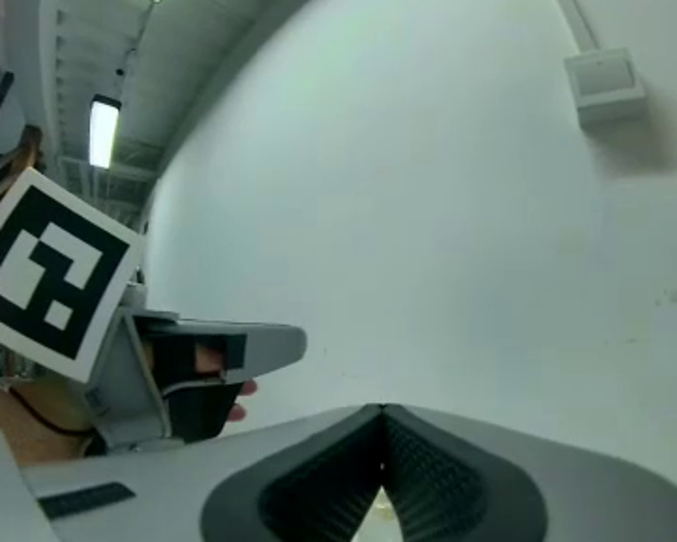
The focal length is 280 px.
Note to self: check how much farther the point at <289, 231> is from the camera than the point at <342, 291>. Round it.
16 centimeters
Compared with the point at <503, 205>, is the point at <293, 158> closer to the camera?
no
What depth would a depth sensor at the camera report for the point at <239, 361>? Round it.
14 centimeters
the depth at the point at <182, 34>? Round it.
134 centimeters
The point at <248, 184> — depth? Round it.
92 centimeters
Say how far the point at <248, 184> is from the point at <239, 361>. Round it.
88 centimeters
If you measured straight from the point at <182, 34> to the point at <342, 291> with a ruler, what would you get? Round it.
194 centimeters
